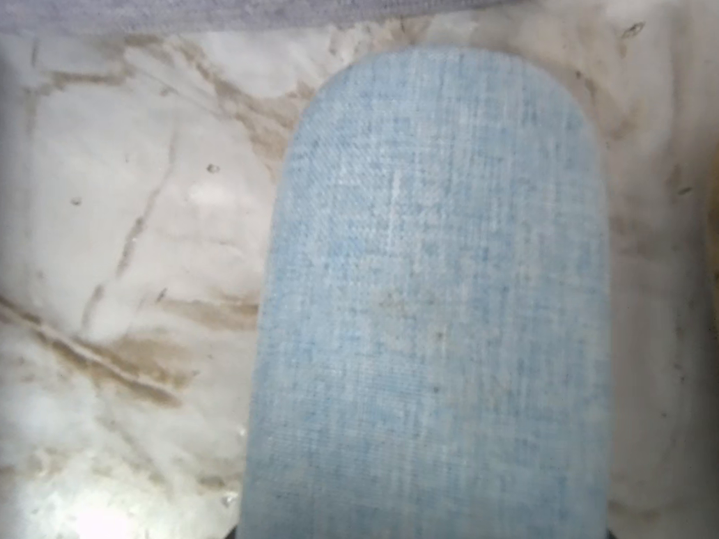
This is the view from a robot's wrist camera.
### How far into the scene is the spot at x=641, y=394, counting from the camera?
Somewhere near 9.7 centimetres.

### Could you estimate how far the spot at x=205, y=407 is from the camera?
Approximately 10.3 centimetres.

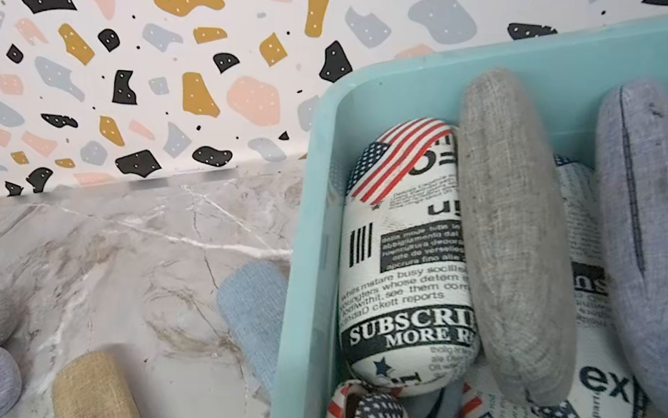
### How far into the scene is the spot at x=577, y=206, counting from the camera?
Somewhere near 27.9 centimetres.

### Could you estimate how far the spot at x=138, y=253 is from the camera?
Approximately 47.8 centimetres.

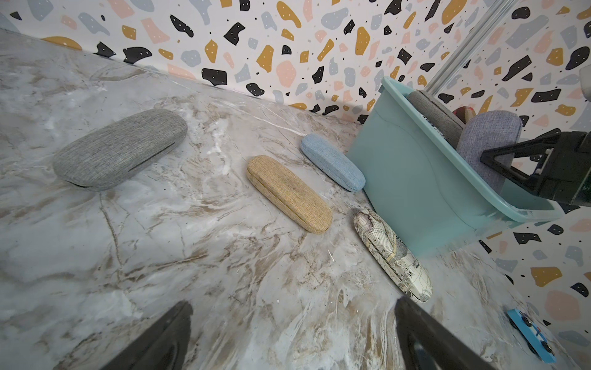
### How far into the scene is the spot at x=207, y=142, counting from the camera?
Somewhere near 35.5 centimetres.

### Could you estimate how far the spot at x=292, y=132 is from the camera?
Approximately 48.8 centimetres.

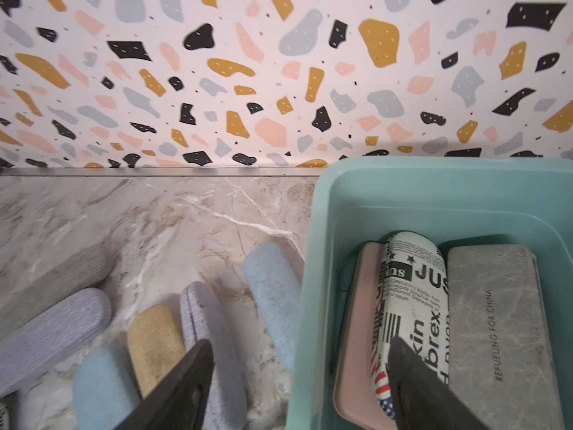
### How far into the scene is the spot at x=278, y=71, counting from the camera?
Somewhere near 33.4 centimetres.

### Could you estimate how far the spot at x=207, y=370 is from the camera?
Approximately 9.2 centimetres.

